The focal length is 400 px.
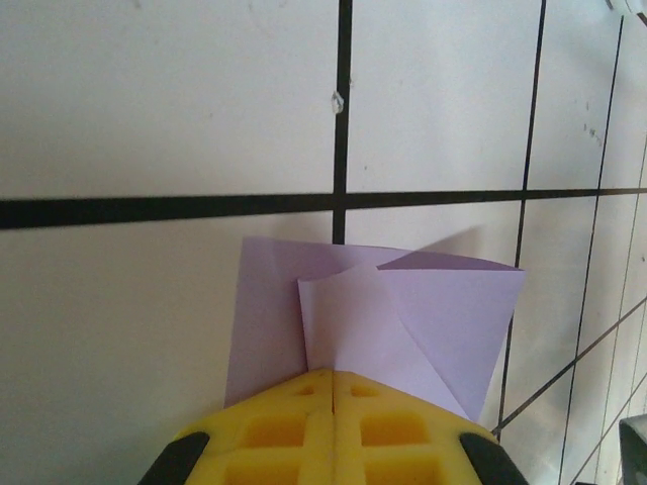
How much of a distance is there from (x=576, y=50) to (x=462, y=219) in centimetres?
10.9

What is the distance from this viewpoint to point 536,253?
172 millimetres

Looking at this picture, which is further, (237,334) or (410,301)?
(410,301)

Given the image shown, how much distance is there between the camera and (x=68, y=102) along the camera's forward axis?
0.176 feet

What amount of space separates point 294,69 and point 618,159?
24.6 cm

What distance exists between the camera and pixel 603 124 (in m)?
0.210

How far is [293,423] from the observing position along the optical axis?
7.1 centimetres

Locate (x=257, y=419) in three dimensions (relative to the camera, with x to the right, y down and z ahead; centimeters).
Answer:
(-1.1, 3.1, 7.1)

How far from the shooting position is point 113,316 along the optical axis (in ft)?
0.202

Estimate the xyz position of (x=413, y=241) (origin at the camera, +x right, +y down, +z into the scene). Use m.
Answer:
(0.026, -0.001, 0.111)

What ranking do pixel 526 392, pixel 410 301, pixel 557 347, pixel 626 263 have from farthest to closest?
pixel 626 263 → pixel 557 347 → pixel 526 392 → pixel 410 301

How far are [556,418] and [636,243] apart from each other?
0.168m

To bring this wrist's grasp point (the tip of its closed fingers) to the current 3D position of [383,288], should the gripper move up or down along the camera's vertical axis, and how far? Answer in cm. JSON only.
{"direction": "up", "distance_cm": 2.3}

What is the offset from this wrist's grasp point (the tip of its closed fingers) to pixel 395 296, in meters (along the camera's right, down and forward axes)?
(0.018, -0.020, 0.014)

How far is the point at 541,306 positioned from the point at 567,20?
0.122 meters

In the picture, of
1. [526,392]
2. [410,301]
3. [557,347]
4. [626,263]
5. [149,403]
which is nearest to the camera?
[149,403]

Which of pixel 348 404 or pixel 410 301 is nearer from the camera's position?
pixel 348 404

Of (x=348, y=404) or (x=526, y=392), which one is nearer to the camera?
(x=348, y=404)

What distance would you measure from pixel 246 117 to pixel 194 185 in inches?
0.62

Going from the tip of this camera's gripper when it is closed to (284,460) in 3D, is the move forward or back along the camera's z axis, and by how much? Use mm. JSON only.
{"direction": "back", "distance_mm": 36}

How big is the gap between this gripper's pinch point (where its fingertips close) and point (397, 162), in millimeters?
58

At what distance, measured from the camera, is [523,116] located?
0.477 ft

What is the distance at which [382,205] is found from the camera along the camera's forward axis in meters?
0.100

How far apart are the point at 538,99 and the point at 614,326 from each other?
0.758 feet

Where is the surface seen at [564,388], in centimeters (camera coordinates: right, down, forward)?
(14.2, 8.4, 23.1)

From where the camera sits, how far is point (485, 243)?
140mm

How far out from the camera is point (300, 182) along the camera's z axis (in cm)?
8.2
